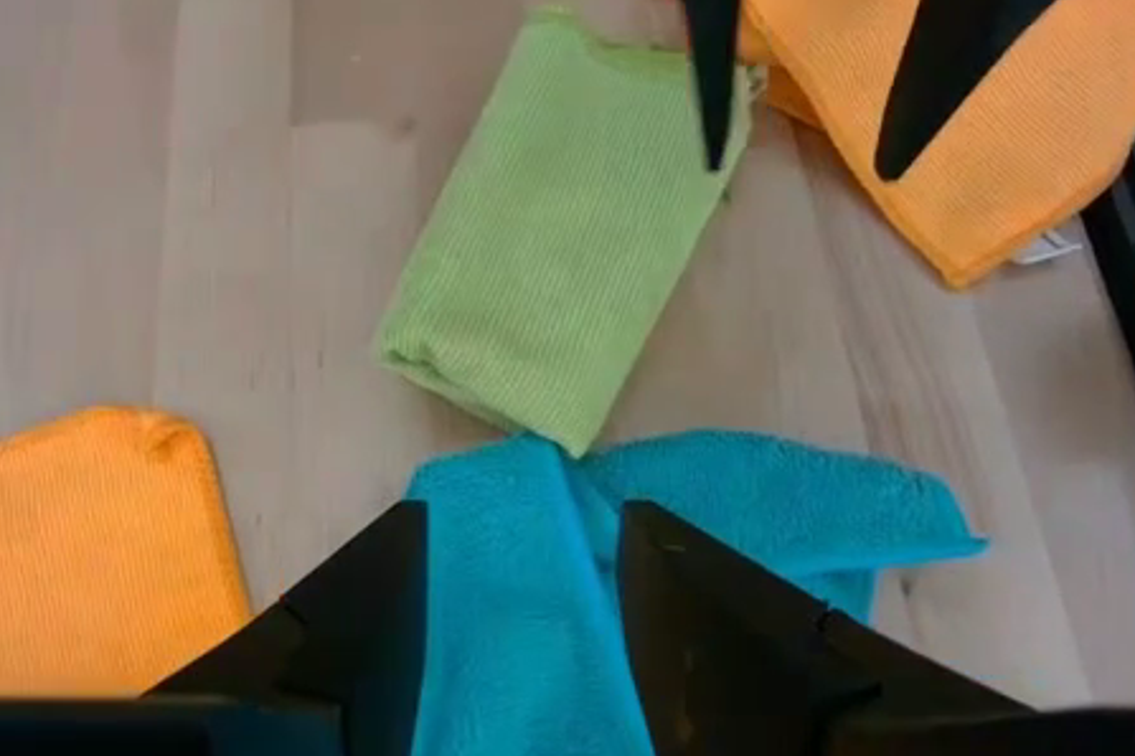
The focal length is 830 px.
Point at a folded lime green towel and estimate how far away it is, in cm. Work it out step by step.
Pixel: (549, 265)
Edges: (453, 172), (676, 281)
Size in the image = √((676 - 453)² + (281 - 172)²) = 248 px
True size ≈ 7.9 cm
Distance = focal length × true size / size in the image = 830 × 7.9 / 248 = 26.4 cm
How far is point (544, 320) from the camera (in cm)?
24.8
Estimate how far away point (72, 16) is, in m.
0.339
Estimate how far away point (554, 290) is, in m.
0.252
